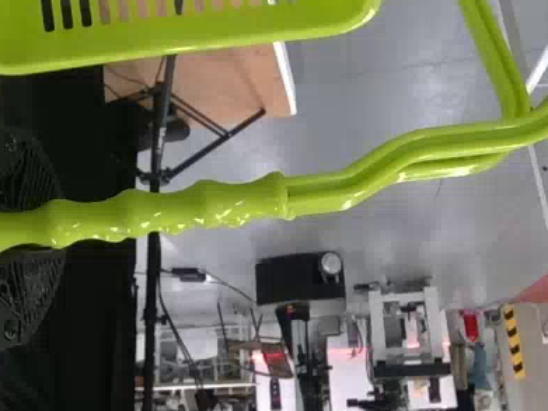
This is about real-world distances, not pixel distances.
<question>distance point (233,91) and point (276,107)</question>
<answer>approx. 0.15 m</answer>
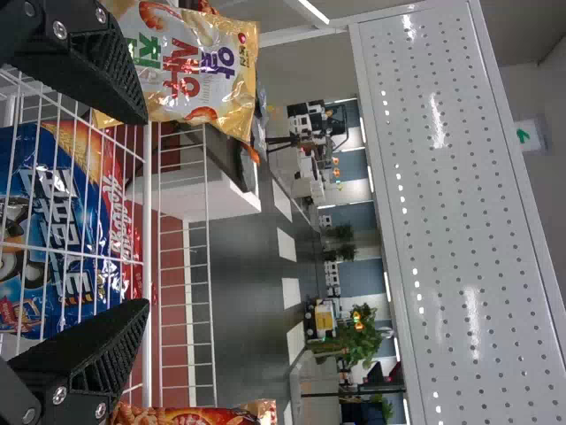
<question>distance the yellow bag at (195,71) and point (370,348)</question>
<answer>approx. 7.54 m</answer>
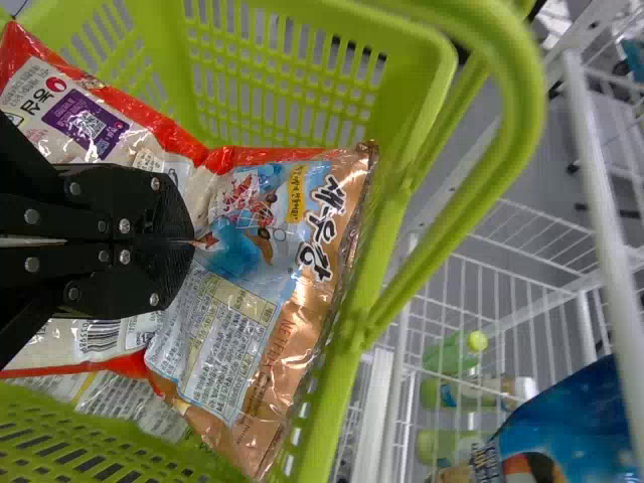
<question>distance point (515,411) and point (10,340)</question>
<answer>approx. 0.37 m</answer>
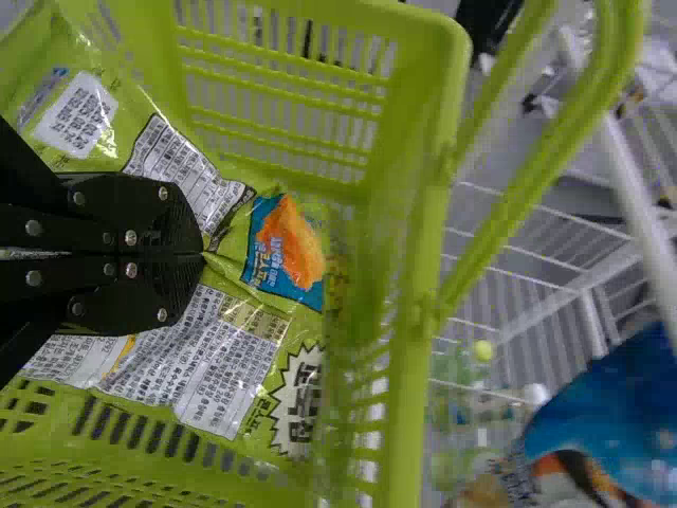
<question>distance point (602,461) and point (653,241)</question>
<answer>approx. 0.17 m</answer>
